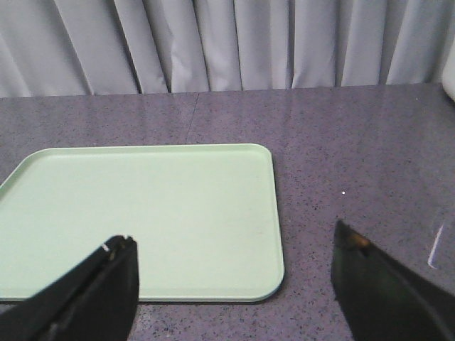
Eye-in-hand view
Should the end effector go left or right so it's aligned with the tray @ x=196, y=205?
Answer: Left
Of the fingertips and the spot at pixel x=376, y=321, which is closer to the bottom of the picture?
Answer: The spot at pixel x=376, y=321
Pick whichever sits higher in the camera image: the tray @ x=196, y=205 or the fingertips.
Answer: The tray @ x=196, y=205
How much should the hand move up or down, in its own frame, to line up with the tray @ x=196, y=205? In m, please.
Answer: 0.136 meters down
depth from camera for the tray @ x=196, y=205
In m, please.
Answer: About 0.443 meters
